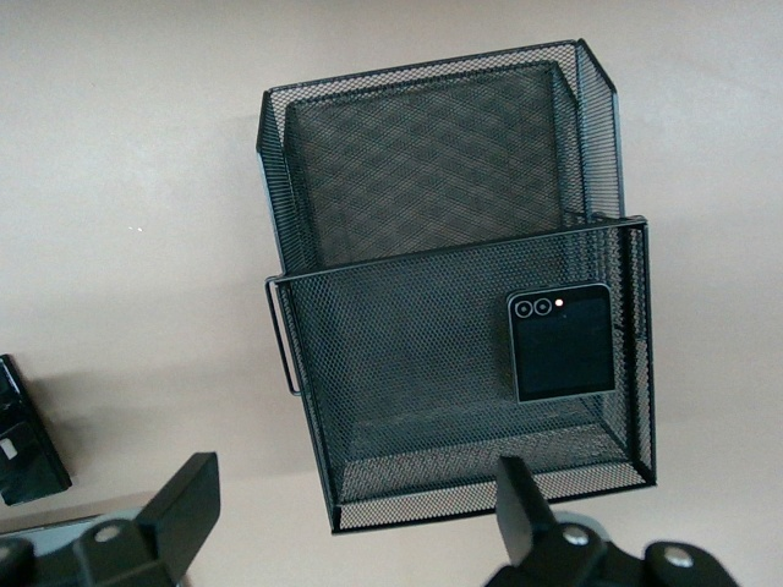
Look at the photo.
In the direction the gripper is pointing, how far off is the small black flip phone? 6.6 inches
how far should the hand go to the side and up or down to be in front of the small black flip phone right: 5.1 inches; up: 0.3 inches
